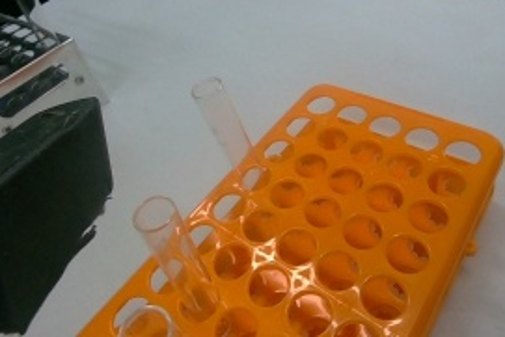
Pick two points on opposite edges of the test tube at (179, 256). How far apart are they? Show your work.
Actual size ≈ 1.3 cm
Edges: (160, 266), (195, 249)
Apparent size = √((195 - 160)² + (266 - 249)²) = 39 px
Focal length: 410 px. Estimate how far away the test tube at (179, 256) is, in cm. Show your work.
Depth = focal length × actual size / apparent size = 410 × 1.3 / 39 = 13.7 cm
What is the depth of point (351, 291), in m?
0.172
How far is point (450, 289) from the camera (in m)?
0.195
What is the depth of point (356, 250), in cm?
18.4
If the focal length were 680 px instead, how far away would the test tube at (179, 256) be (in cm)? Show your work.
Depth = focal length × actual size / apparent size = 680 × 1.3 / 39 = 22.7 cm
